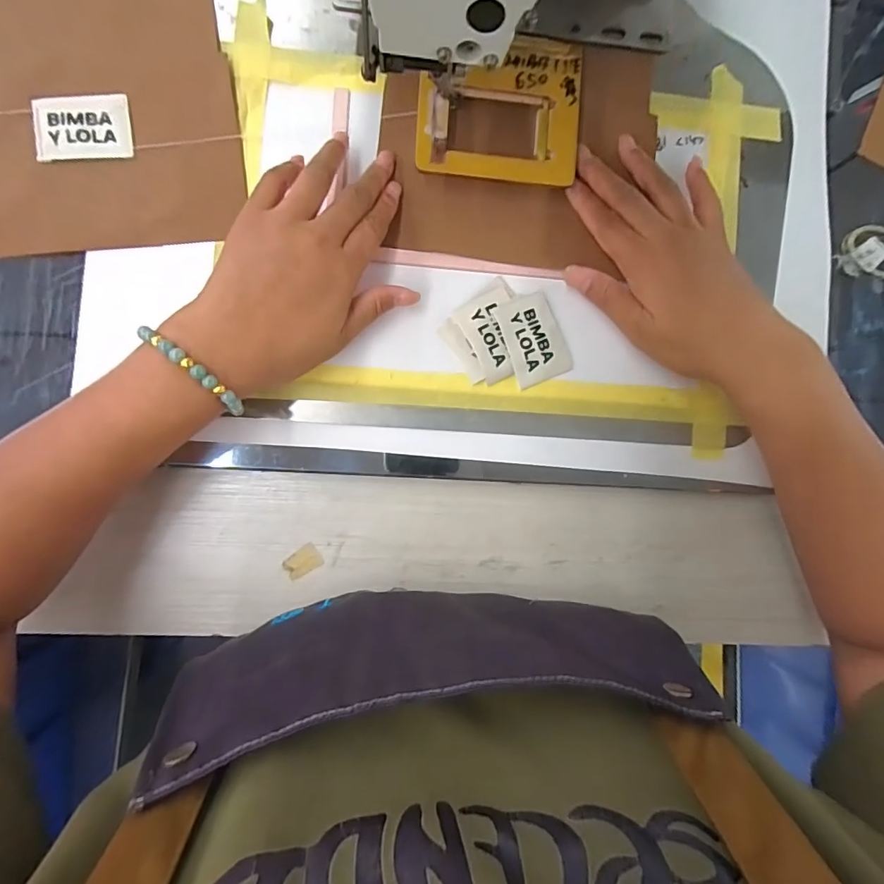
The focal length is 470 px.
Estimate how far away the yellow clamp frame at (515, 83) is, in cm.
31.1
